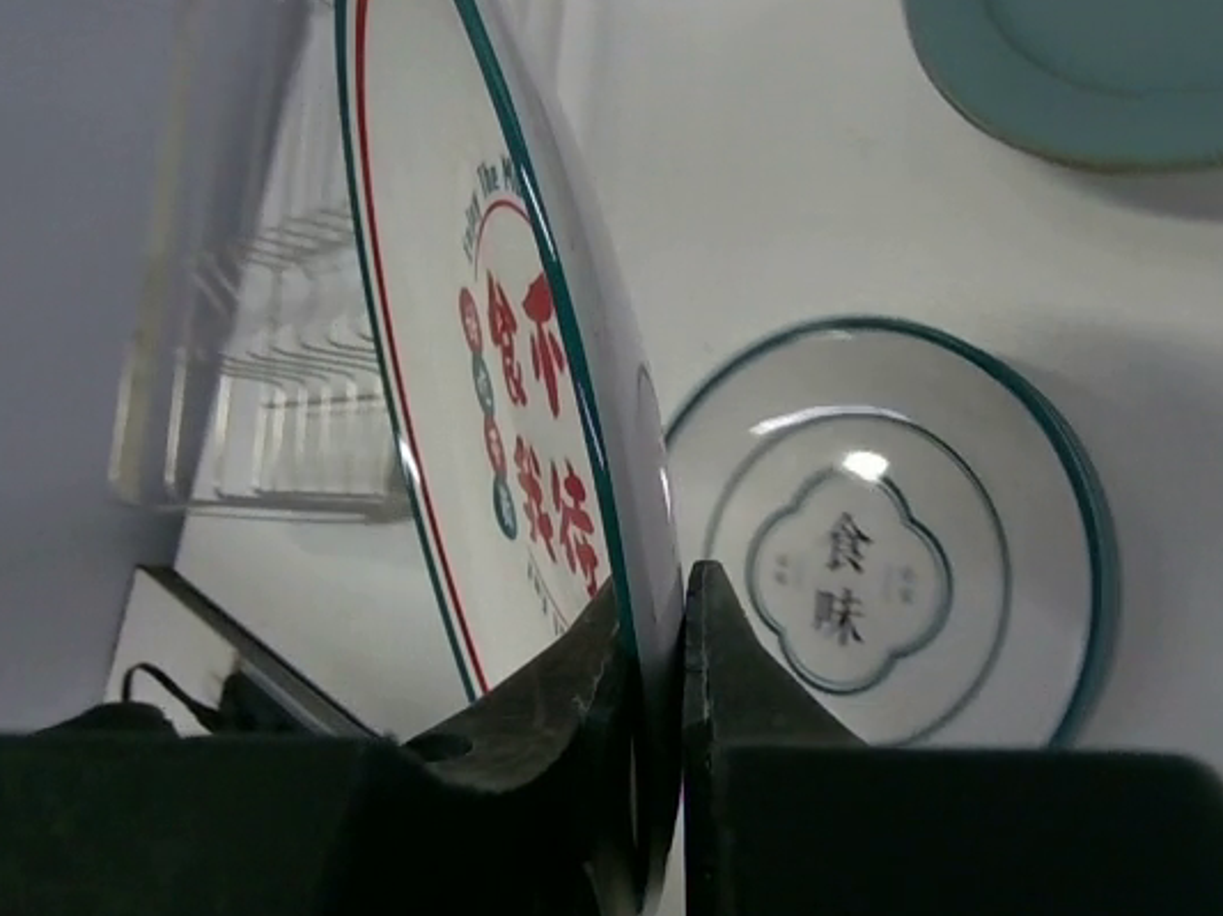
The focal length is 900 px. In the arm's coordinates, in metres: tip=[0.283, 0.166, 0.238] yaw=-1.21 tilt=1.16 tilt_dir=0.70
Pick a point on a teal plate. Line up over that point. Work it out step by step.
Teal plate: pixel (1107, 44)
Going straight down, the gripper lands at: (1065, 602)
Error right in the image ≈ 0.034 m
Error up in the image ≈ 0.190 m
Image right, in the arm's axes = (cos(yaw), sin(yaw)) = (cos(-1.21), sin(-1.21)) = (0.353, -0.936)
Image up, in the arm's axes = (-sin(yaw), cos(yaw)) = (0.936, 0.353)
Move = error right × image right + error up × image up = 0.034 × (0.353, -0.936) + 0.190 × (0.936, 0.353) = (0.190, 0.035) m
New position = tip + move = (0.283, 0.166) + (0.190, 0.035) = (0.473, 0.201) m
Distance to move = √(0.190² + 0.035²) = 0.193 m
Lined up before moving (within 0.02 m)? 0.193 ≥ 0.02, so no
